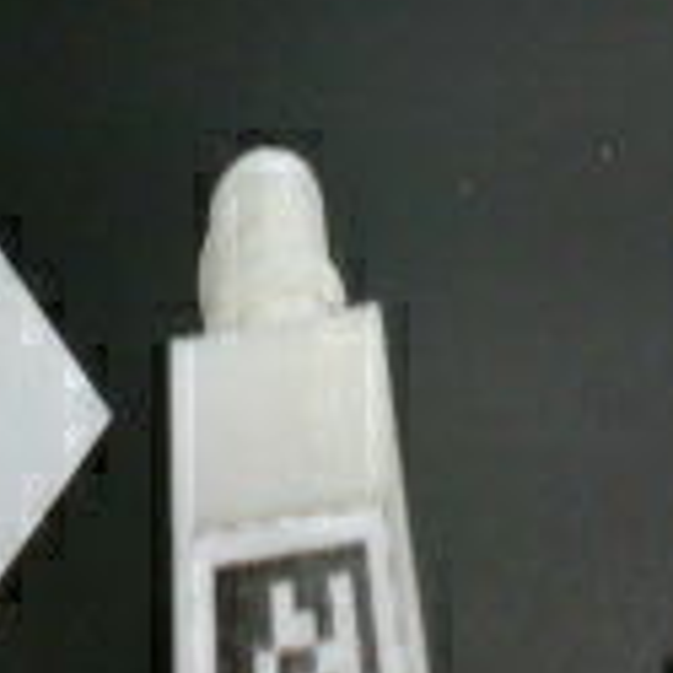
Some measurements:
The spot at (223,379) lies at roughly 11.7 centimeters from the camera.
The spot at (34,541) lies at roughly 14.3 centimeters from the camera.
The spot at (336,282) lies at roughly 13.7 centimeters from the camera.
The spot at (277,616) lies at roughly 10.4 centimeters from the camera.
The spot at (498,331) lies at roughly 15.8 centimeters from the camera.
